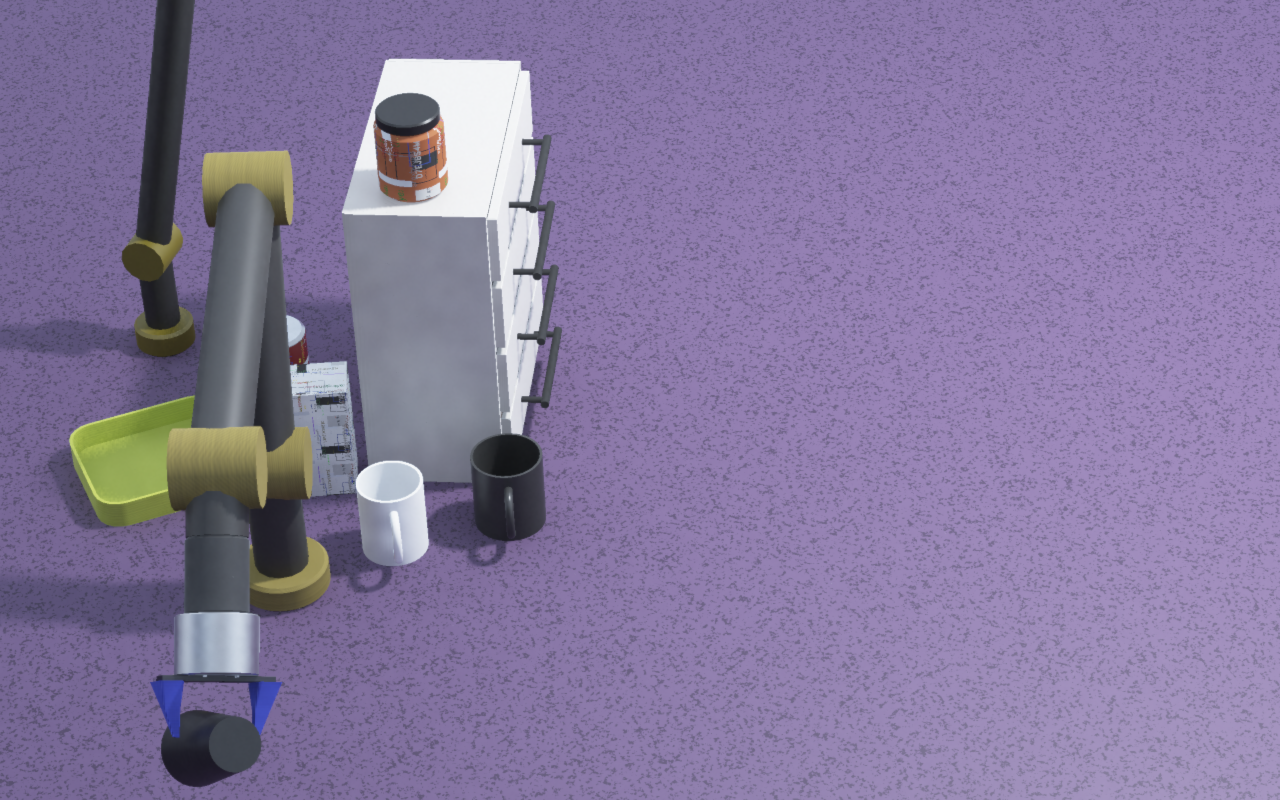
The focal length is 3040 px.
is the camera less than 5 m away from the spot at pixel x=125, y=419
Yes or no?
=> Yes.
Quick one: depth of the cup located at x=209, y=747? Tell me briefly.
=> The depth of the cup located at x=209, y=747 is 2.97 m.
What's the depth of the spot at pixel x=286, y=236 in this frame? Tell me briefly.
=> From the viewpoint of this photo, the spot at pixel x=286, y=236 is 4.17 m away.
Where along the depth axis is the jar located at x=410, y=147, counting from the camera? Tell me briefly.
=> The jar located at x=410, y=147 has a depth from the camera of 3.47 m.
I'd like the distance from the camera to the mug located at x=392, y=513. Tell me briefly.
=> The depth of the mug located at x=392, y=513 is 3.55 m.
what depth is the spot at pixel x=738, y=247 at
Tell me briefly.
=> The spot at pixel x=738, y=247 has a depth from the camera of 4.12 m.
